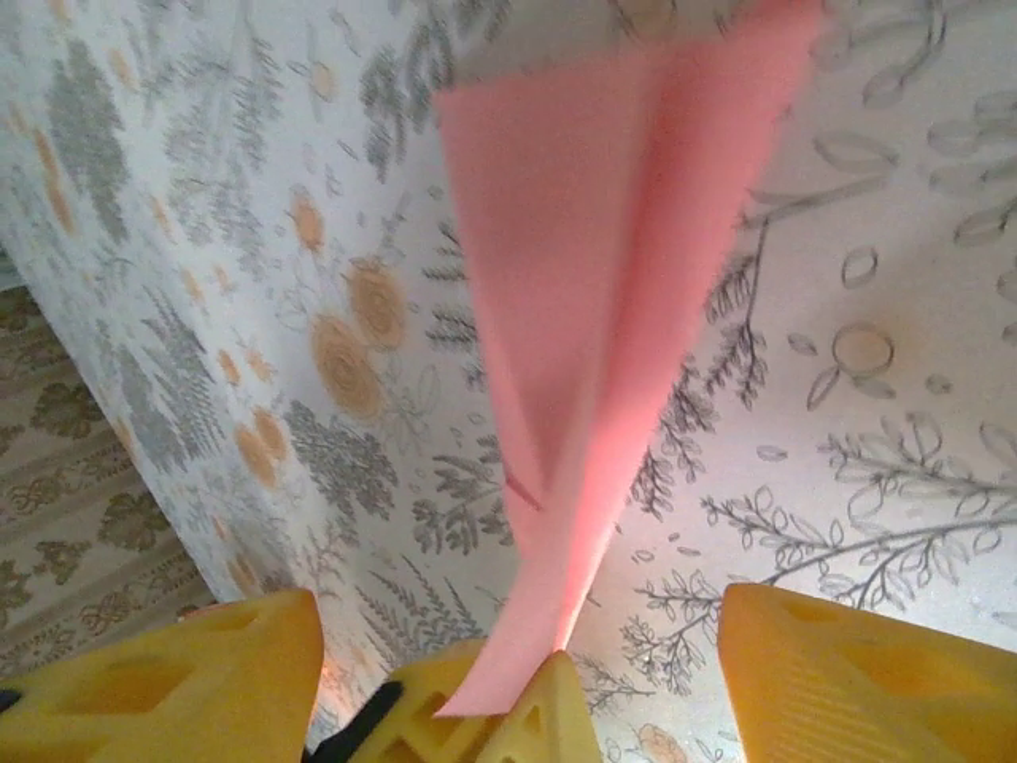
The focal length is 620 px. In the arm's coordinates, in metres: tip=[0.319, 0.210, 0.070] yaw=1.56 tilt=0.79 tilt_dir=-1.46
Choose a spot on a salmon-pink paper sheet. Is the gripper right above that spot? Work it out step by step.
Salmon-pink paper sheet: pixel (601, 174)
Spot straight below the gripper: (714, 449)
Offset right in the image ≈ -0.031 m
Offset up in the image ≈ 0.052 m
Image right, in the arm's axes = (cos(yaw), sin(yaw)) = (cos(1.56), sin(1.56)) = (0.011, 1.000)
Image up, in the arm's axes = (-sin(yaw), cos(yaw)) = (-1.000, 0.011)
Move = offset right * image right + offset up * image up = -0.031 * (0.011, 1.000) + 0.052 * (-1.000, 0.011) = (-0.052, -0.030) m
Target = tip + move = (0.319, 0.210) + (-0.052, -0.030) = (0.267, 0.180) m
Distance to move = sqrt((-0.052)^2 + (-0.030)^2) = 0.060 m
Lined up (within 0.02 m)? 0.060 >= 0.02, so no
